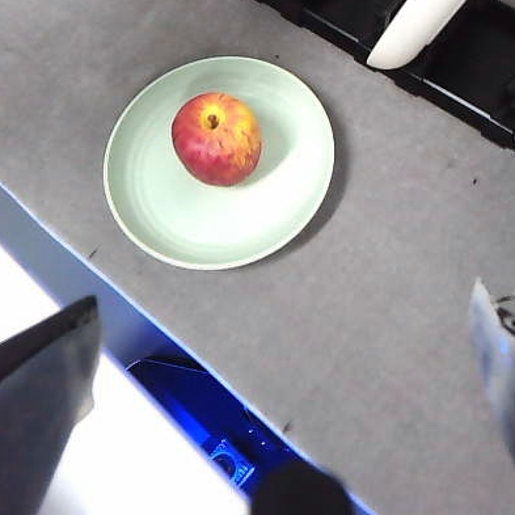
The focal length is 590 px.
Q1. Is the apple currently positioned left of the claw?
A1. Yes.

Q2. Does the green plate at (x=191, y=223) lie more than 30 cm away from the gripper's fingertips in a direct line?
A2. Yes.

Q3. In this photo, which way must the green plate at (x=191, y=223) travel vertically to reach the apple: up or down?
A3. up

